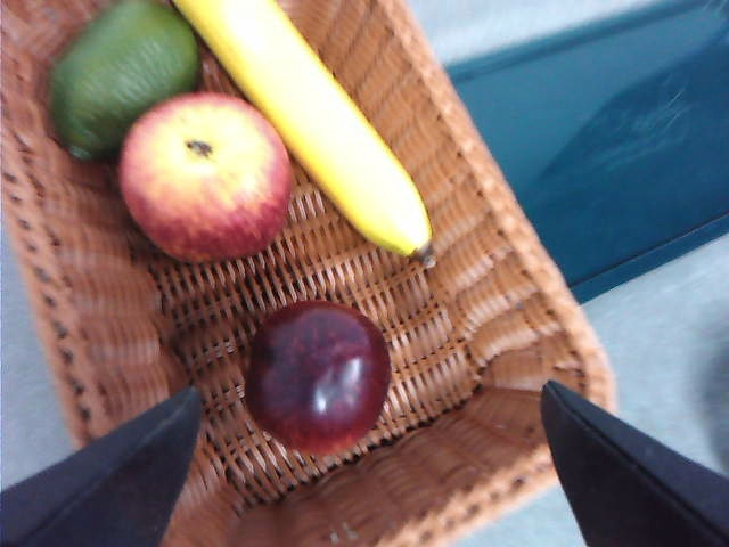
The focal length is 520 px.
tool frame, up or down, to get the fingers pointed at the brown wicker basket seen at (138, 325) In the gripper's frame, pointing straight at the brown wicker basket seen at (138, 325) requires the gripper to move down.
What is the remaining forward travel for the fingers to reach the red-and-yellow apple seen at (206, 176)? That'd be 3.7 inches.
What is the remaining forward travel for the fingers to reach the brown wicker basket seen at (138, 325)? That'd be 3.9 inches.
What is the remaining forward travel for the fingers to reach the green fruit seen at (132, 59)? That'd be 5.5 inches.
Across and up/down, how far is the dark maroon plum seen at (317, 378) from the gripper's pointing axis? To line the gripper up with the dark maroon plum seen at (317, 378) in its own frame, it should move 0.8 inches to the left and 1.2 inches down.
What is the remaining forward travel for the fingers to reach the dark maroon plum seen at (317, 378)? That'd be 2.3 inches.
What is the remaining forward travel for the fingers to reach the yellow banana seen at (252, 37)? That'd be 6.1 inches.
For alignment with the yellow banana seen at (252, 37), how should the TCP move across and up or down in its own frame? To line the gripper up with the yellow banana seen at (252, 37) in its own frame, it should move 2.2 inches to the left and 3.5 inches up.
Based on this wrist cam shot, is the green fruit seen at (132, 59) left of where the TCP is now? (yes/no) yes
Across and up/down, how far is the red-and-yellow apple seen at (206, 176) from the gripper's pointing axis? It's 2.6 inches to the left and 1.4 inches up in the gripper's frame.
